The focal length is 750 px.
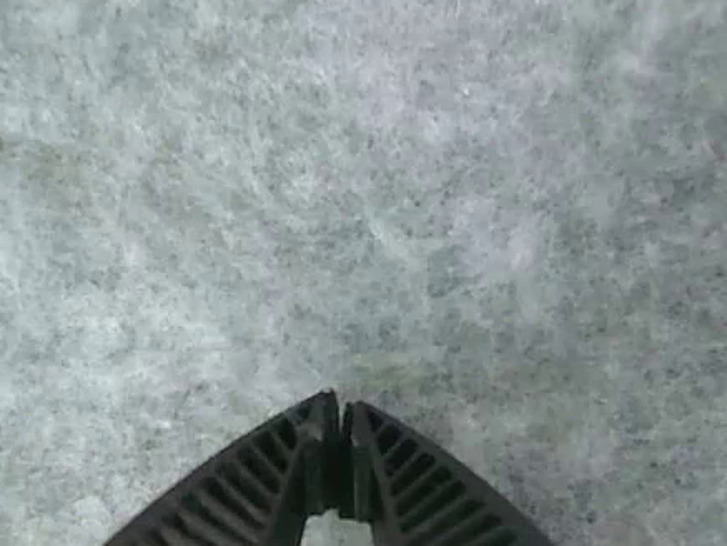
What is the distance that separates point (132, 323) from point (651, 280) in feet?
0.303

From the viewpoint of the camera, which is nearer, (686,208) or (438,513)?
(438,513)

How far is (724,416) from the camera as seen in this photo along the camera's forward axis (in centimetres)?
12.7

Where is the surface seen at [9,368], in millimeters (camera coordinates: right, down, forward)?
(-63, 17, 136)

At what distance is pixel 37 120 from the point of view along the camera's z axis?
14.1cm

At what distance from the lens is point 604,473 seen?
127 mm

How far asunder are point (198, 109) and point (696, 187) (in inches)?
3.55

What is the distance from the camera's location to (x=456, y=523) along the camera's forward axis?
99 mm

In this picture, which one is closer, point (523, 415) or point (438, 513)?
point (438, 513)

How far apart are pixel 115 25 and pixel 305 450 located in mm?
86

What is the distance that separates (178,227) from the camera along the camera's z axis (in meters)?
0.137

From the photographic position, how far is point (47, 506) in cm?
13.3

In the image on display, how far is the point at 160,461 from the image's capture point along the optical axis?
133mm

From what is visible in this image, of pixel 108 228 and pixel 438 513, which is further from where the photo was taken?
pixel 108 228

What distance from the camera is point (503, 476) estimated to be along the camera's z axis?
0.128 meters

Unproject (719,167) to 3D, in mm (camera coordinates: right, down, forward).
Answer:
(63, -19, 131)

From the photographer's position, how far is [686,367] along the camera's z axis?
128 millimetres

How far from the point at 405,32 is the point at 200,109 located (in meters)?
0.040

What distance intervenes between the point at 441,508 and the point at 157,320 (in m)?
0.063

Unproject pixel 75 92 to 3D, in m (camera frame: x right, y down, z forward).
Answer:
(-0.052, -0.033, 0.141)
